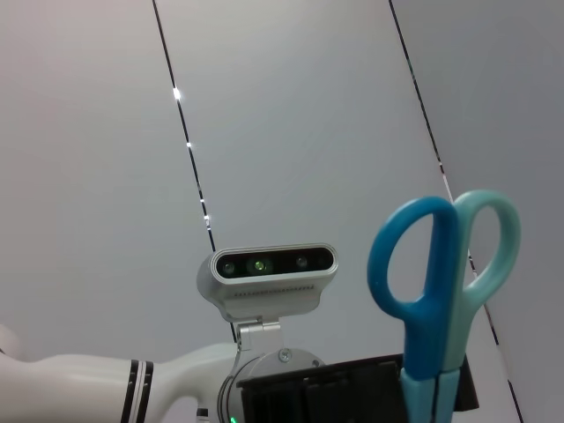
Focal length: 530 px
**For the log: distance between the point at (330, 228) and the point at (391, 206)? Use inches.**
4.3in.

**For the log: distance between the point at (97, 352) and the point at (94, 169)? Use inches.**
10.6in.

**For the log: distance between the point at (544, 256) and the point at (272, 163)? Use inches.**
16.2in.

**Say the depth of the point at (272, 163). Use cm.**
85.3cm.

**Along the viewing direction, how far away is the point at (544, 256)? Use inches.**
27.4in.

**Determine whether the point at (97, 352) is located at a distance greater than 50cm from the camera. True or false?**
True.

